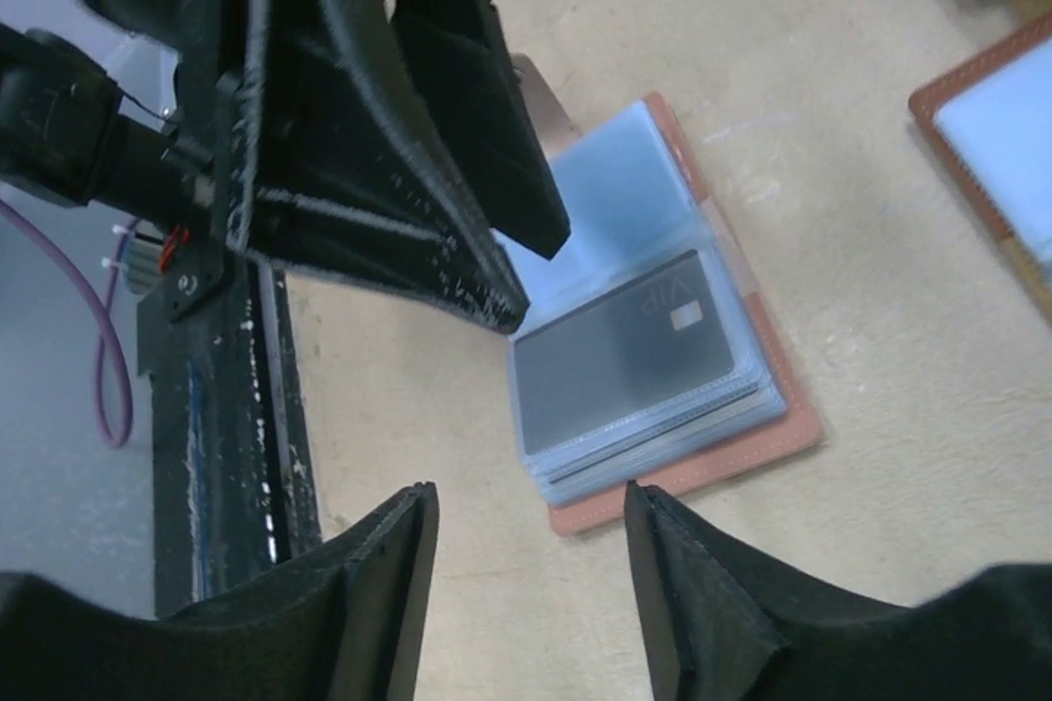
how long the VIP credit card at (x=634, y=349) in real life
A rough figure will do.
~8 centimetres.
